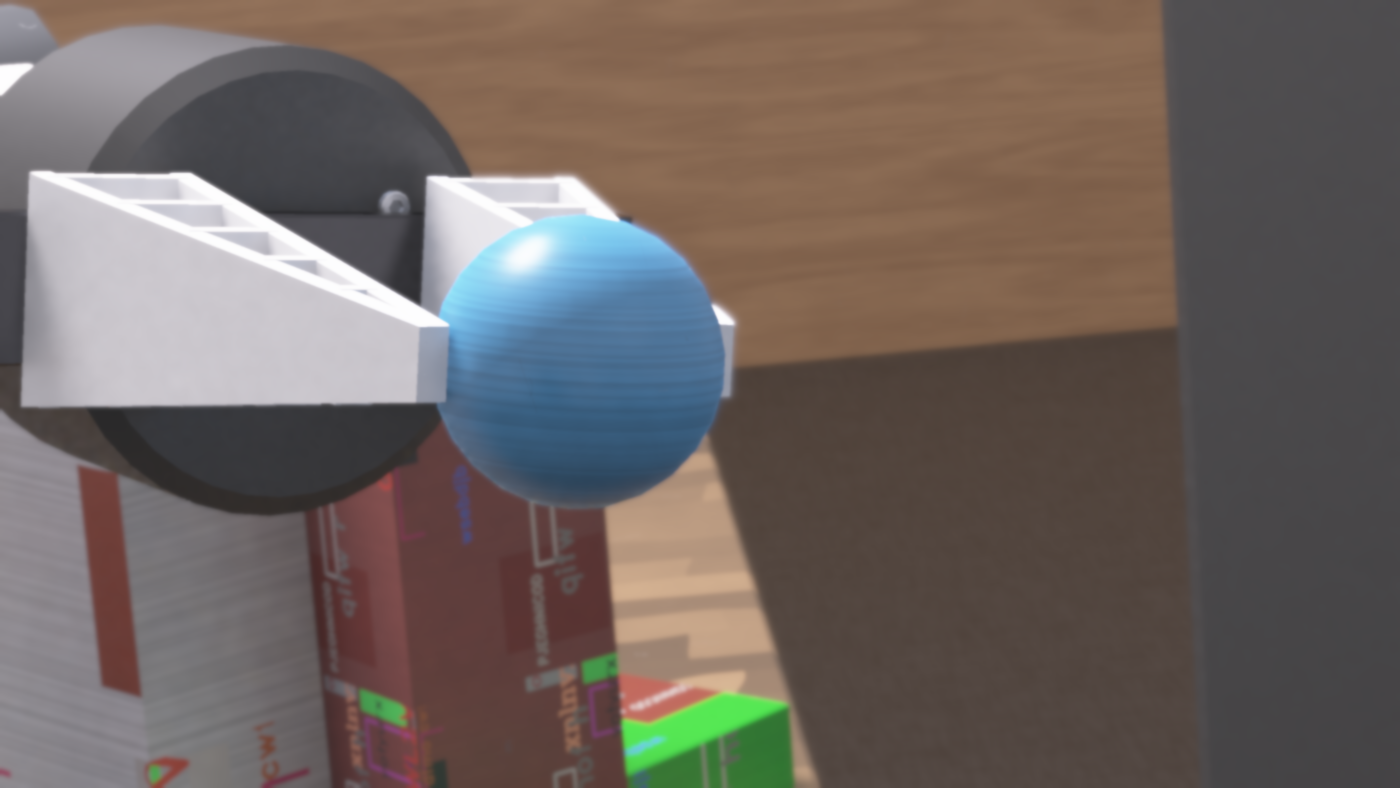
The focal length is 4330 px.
### I'm about to grab the ball. How wide is it?
approx. 3.7 cm

